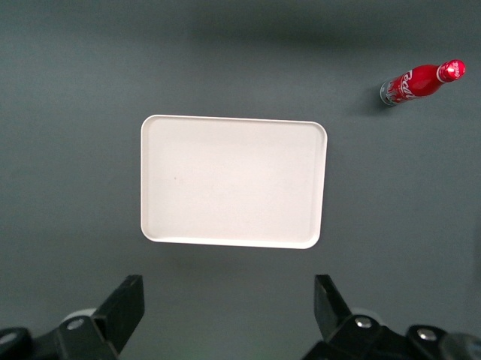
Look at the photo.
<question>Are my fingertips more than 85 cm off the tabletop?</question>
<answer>no</answer>
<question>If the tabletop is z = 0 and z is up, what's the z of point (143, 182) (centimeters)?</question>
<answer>Its height is 0.0 cm.</answer>
